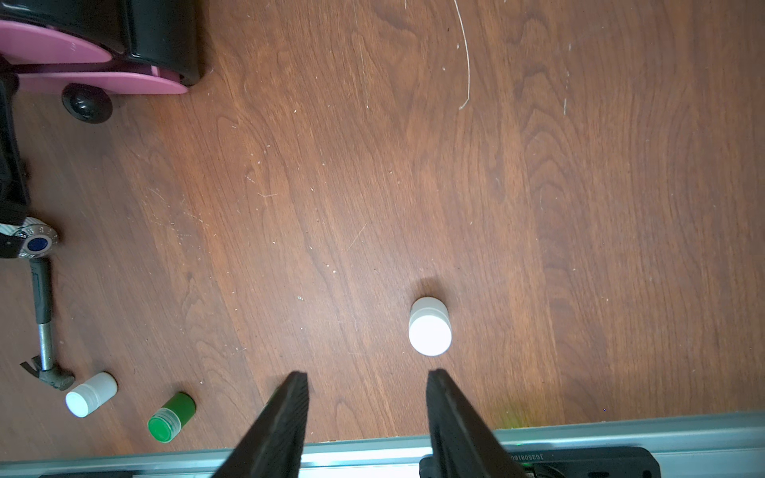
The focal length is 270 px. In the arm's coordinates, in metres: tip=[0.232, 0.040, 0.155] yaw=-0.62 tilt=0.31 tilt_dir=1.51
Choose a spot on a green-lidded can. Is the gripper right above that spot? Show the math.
Green-lidded can: at (176, 412)
Where the gripper would land: (401, 263)
Error right in the image ≈ -0.247 m
Error up in the image ≈ -0.177 m
Image right, in the arm's axes = (cos(yaw), sin(yaw)) = (cos(-0.62), sin(-0.62)) = (0.814, -0.581)
Image up, in the arm's axes = (-sin(yaw), cos(yaw)) = (0.581, 0.814)
Move = error right · image right + error up · image up = -0.247 · (0.814, -0.581) + (-0.177) · (0.581, 0.814) = (-0.304, -0.001) m
Goal = tip + move = (0.232, 0.040) + (-0.304, -0.001) = (-0.072, 0.039) m
Length of the move = √((-0.304)² + (-0.001)²) = 0.304 m
Lined up (within 0.02 m)? 0.304 ≥ 0.02, so no
